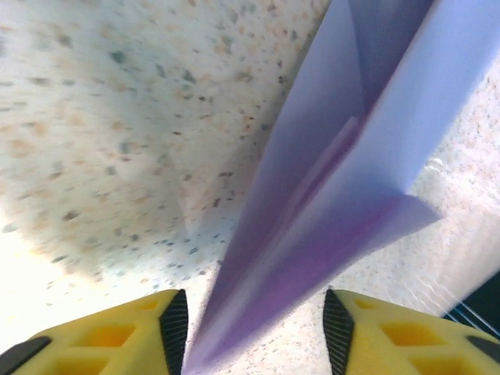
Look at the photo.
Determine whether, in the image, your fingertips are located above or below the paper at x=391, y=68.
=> below
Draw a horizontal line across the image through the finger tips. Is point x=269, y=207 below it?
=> no
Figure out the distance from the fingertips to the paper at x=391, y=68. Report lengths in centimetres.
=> 9.7
